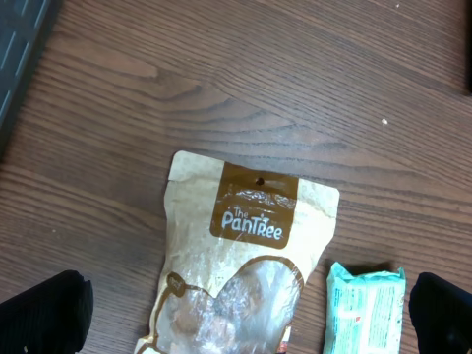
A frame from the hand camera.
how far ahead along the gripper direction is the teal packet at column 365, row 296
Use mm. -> 141 mm
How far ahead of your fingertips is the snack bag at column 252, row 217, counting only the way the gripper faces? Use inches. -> 6.2 in
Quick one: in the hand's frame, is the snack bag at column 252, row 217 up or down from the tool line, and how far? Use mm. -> Down: 77 mm
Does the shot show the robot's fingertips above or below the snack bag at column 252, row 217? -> Below
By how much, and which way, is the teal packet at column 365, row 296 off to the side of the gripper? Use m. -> Right: 0.113 m
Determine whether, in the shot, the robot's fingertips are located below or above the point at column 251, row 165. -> Below
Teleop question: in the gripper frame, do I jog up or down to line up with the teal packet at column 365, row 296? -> Down
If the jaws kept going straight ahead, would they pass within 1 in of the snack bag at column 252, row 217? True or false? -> False
